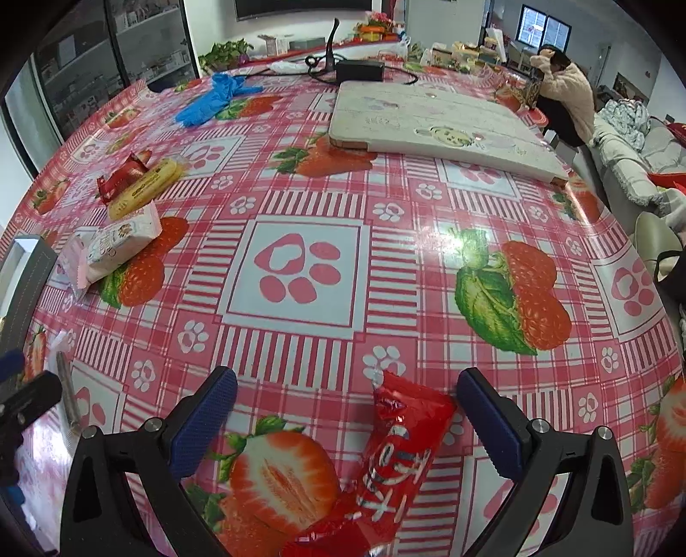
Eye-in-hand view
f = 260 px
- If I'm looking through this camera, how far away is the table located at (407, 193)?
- 168 millimeters
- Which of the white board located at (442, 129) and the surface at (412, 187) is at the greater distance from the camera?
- the white board located at (442, 129)
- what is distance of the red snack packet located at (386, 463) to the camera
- 76 millimeters
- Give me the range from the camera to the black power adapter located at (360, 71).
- 266 millimeters
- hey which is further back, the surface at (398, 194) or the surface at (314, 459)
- the surface at (398, 194)
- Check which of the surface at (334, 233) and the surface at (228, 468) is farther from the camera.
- the surface at (334, 233)
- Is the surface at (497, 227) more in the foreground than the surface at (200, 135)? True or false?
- true
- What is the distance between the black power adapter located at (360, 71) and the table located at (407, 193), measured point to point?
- 254 millimeters
